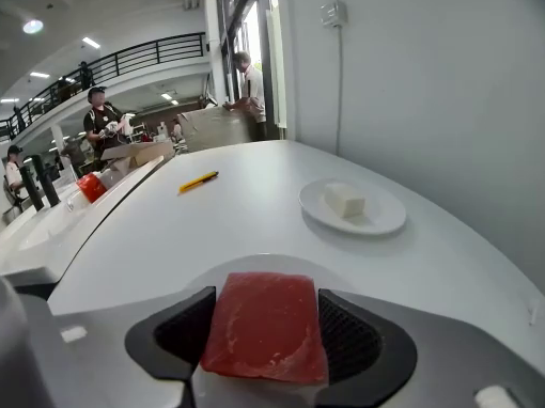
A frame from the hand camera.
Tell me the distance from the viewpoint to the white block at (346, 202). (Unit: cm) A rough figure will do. Roughly 17 centimeters.
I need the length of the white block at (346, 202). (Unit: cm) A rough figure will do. Maybe 6 centimeters.
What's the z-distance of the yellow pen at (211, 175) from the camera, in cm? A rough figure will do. The yellow pen at (211, 175) sits about 35 centimeters away.
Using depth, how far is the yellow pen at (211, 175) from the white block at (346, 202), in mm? I'd say 288 millimeters.
